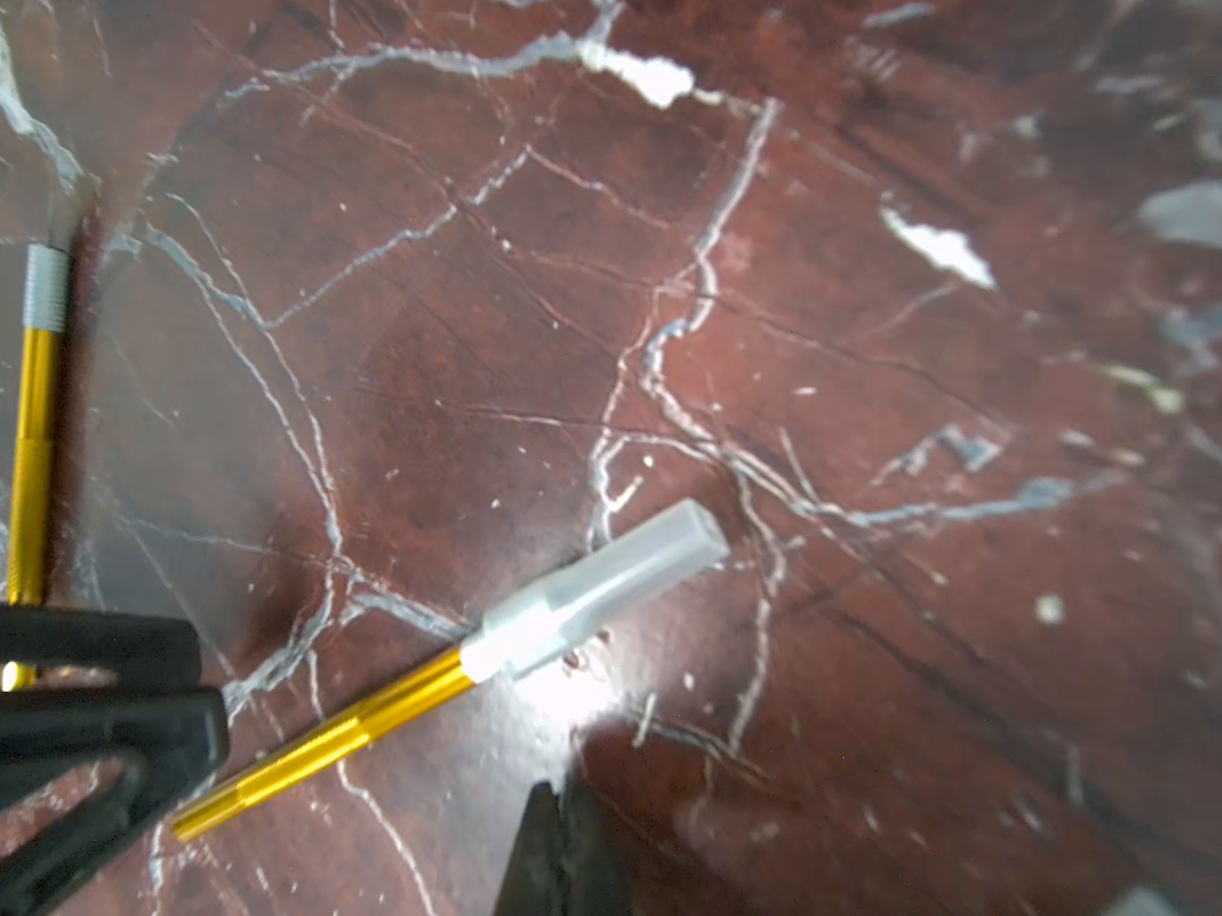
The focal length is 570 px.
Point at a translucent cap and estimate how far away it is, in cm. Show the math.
Pixel: (568, 603)
Edges: (464, 668), (714, 518)
Size in pixels = √((714 - 464)² + (668 - 518)²) = 292 px
Real size ≈ 5.0 cm
Distance from the camera = focal length · real size / size in pixels = 570 · 5.0 / 292 = 9.8 cm
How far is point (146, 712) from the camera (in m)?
0.093
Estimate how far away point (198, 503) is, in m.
0.136
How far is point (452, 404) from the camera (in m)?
0.109
